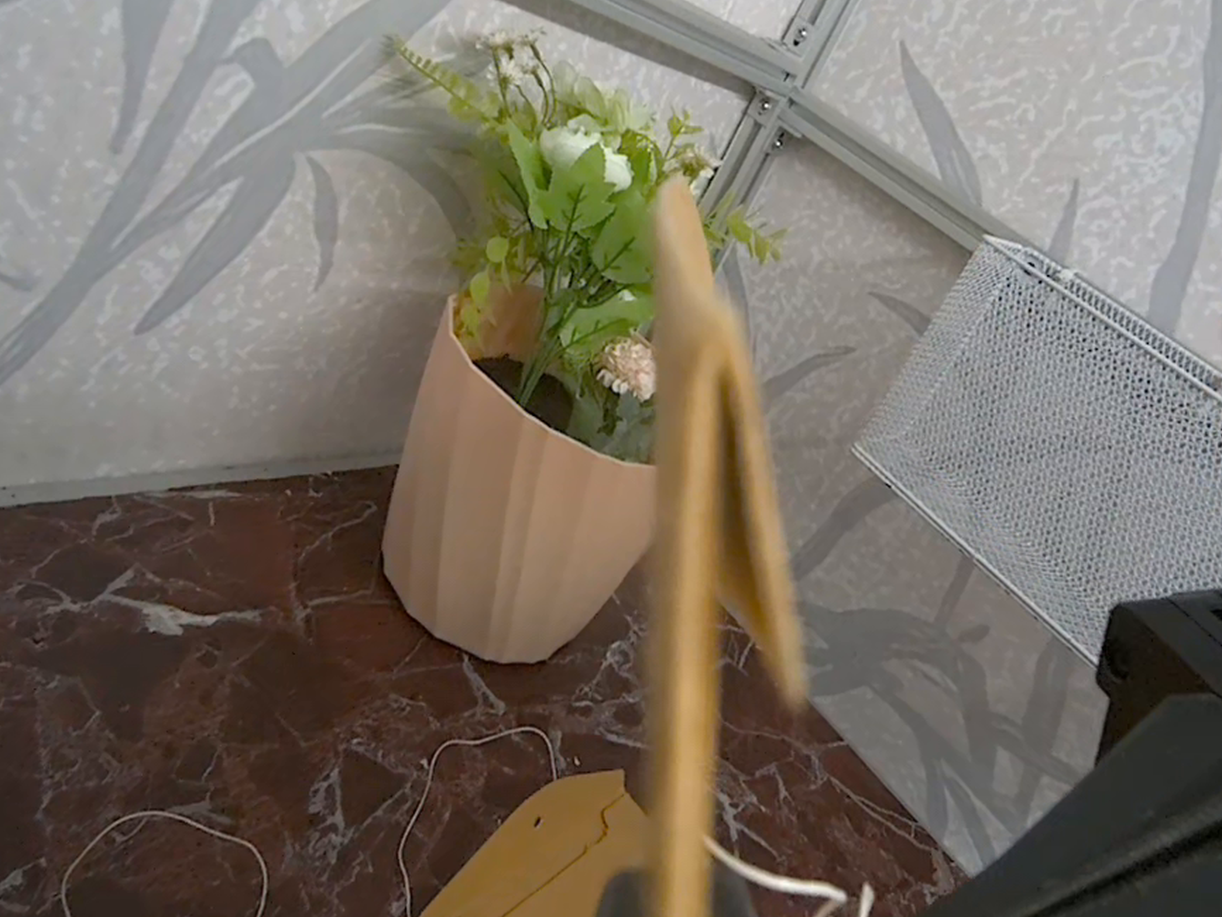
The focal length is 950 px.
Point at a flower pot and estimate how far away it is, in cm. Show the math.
Position in the image: (517, 535)
Edges: (406, 436), (604, 603)
Apparent span = sqrt((604 - 406)**2 + (603 - 436)**2) = 259 px
True span ~ 16.3 cm
Depth = focal length * true span / apparent span = 950 * 16.3 / 259 = 59.8 cm
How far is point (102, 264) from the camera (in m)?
0.553
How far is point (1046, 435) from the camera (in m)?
0.695
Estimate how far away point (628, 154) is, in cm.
59.6
